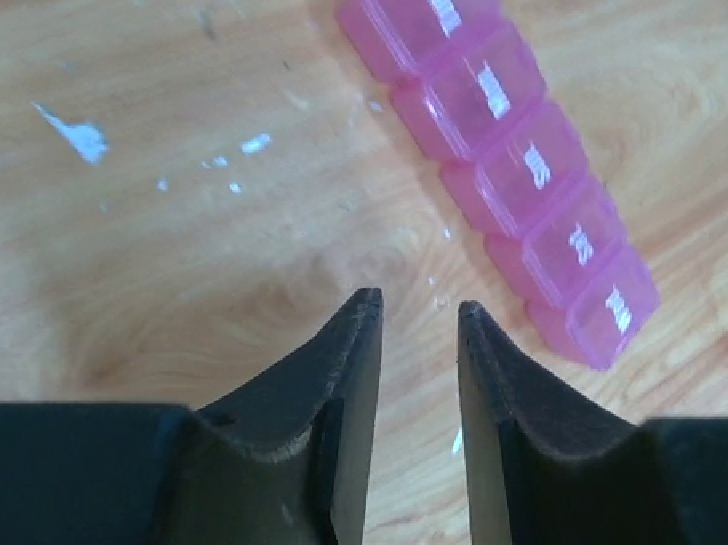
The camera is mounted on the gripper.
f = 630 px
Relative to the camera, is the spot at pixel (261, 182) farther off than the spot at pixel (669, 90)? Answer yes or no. no
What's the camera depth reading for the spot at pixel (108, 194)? about 6.2 in
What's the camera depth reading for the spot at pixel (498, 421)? about 3.1 in
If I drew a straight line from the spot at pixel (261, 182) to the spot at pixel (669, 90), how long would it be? about 6.8 in
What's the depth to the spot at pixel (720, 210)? about 10.1 in
